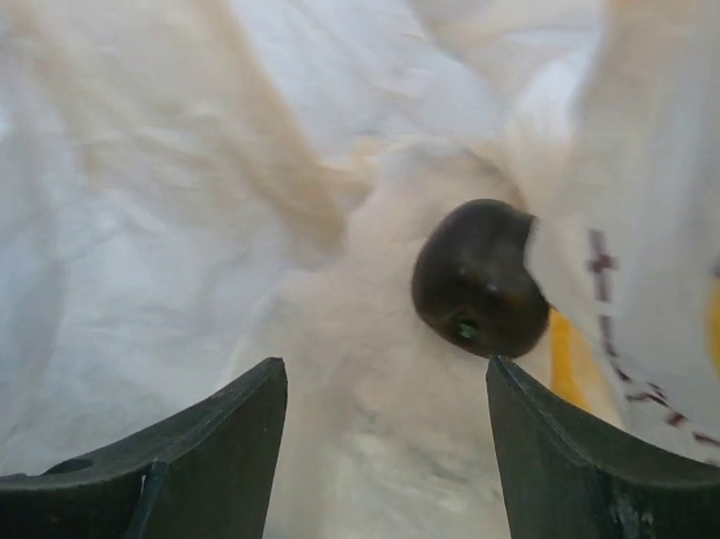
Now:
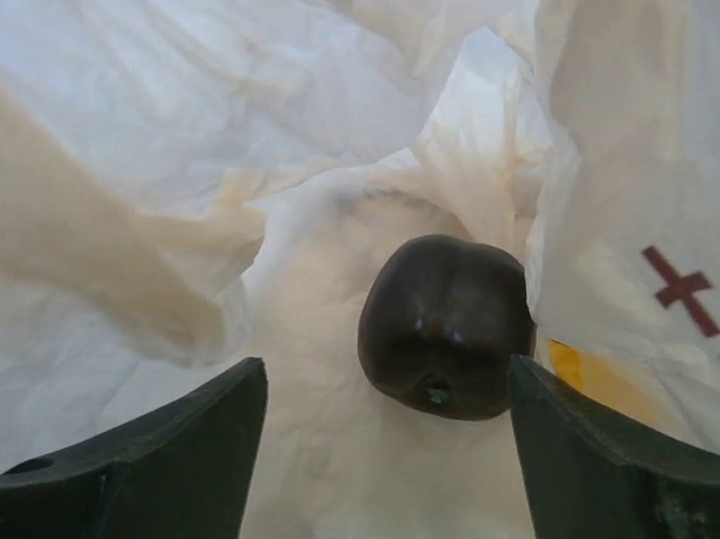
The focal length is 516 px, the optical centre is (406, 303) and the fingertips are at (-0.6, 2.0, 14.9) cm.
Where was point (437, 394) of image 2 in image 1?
[467, 329]
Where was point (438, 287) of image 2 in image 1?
[484, 243]
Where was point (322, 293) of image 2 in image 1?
[393, 233]
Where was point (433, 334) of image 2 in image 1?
[472, 281]
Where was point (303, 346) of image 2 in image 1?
[368, 274]
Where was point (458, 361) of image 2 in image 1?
[488, 304]
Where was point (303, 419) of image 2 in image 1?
[355, 333]
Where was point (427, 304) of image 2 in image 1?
[472, 255]
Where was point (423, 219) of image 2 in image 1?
[492, 184]
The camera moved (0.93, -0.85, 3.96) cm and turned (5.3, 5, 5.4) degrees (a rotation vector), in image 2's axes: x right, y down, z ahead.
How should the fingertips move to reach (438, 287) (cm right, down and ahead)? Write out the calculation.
Same point in image 1: (484, 243)
Lens distortion: small
With the camera's turn undone = (484, 243) rotated by (-5.3, -5, -5.4) degrees = (434, 286)
Parallax in x = 434 − 438 = -4 px, too small to triangulate
Depth ≈ 16.9 cm
Right of the camera = (x − centre x) × depth / focal length = (438 − 406) × 16.9 / 516 = 1.0 cm
Down from the camera = (y − centre y) × depth / focal length = (287 − 303) × 16.9 / 516 = -0.5 cm
From the fingertips = (right, down, depth) − fingertips = (1.0, -0.5, 16.9) − (-0.6, 2.0, 14.9) = (1.6, -2.5, 2.0) cm
Is that point where the fingertips would close? no
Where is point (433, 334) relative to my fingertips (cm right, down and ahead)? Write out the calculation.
Same point in image 1: (472, 281)
Lens distortion: small
With the camera's turn undone = (472, 281) rotated by (-5.3, -5, -5.4) degrees = (427, 325)
Parallax in y = 325 − 334 = -9 px, too small to triangulate
Depth ≈ 16.4 cm
Right of the camera = (x − centre x) × depth / focal length = (433 − 406) × 16.4 / 516 = 0.9 cm
Down from the camera = (y − centre y) × depth / focal length = (334 − 303) × 16.4 / 516 = 1.0 cm
From the fingertips = (right, down, depth) − fingertips = (0.9, 1.0, 16.4) − (-0.6, 2.0, 14.9) = (1.5, -1.0, 1.5) cm
Is that point where the fingertips would close? no
